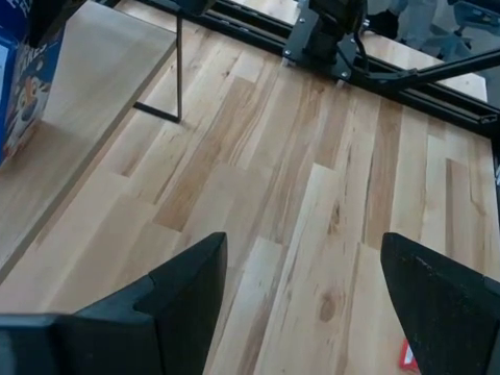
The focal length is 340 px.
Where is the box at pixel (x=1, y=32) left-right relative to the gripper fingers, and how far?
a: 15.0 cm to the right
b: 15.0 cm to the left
b
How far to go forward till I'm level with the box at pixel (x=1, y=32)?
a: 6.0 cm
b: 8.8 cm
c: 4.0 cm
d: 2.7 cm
b
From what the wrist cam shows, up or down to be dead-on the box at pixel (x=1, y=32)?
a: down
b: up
b
